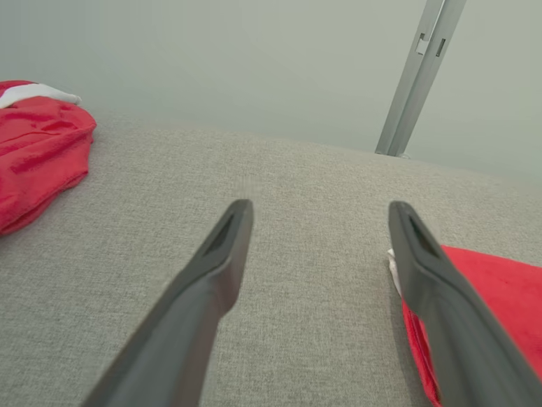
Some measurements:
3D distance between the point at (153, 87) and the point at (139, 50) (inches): 3
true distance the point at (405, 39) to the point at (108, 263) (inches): 26
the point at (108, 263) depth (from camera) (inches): 9
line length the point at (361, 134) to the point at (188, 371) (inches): 29
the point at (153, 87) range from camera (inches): 28
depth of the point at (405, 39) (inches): 25
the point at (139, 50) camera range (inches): 26
